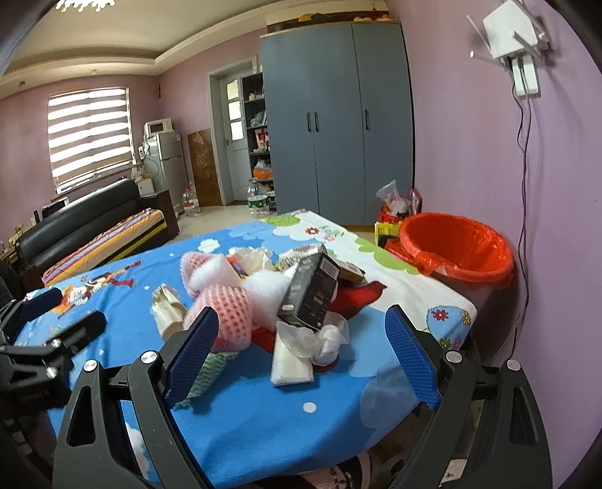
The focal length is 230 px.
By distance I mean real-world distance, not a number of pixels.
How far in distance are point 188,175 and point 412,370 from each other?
3.901 meters

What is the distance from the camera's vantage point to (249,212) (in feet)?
9.445

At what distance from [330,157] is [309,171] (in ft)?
0.688

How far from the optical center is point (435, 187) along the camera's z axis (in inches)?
41.74

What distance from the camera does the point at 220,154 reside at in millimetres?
3059

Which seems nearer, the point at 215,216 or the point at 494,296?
the point at 494,296

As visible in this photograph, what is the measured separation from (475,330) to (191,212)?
10.996 feet

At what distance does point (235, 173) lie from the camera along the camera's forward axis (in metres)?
3.312

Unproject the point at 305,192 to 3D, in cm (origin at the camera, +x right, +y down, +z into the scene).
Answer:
(2.1, -48.3, 197.6)

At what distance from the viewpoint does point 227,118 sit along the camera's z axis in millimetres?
2930

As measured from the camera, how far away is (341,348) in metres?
0.256

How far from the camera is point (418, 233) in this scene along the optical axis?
48.7cm

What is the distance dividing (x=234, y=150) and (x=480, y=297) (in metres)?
3.489

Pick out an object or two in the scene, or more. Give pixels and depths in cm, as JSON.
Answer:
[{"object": "bin", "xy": [457, 246], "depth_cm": 50.1}, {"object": "black box", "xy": [310, 293], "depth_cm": 24.7}, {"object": "white packet", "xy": [289, 365], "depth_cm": 21.7}, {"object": "tissue", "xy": [312, 338], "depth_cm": 22.2}]

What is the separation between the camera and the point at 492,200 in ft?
1.498

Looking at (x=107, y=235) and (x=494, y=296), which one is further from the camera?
(x=107, y=235)

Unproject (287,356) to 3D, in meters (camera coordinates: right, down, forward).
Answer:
(-0.016, 0.113, 0.225)

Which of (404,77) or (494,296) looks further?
(404,77)
